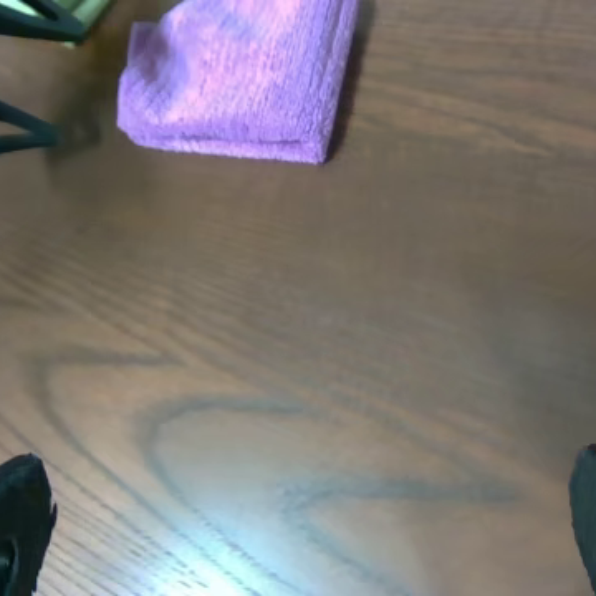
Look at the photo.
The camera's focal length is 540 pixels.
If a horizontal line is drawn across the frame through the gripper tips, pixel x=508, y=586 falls below it.
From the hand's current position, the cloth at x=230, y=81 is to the left.
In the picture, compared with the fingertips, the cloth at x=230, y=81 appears higher.
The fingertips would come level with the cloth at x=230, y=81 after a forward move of 29.6 cm.
